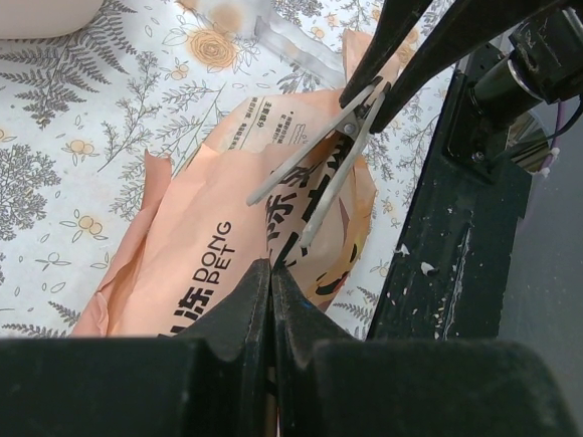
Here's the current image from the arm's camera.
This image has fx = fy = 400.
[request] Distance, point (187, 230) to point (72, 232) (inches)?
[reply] Around 5.3 inches
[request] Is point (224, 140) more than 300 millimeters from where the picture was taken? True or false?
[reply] False
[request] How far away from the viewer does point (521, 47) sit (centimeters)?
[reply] Around 37.9 centimeters
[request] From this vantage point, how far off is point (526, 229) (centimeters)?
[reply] Around 43.2 centimeters
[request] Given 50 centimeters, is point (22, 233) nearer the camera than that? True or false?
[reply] True
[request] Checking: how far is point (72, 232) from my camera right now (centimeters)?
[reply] Around 26.7 centimeters
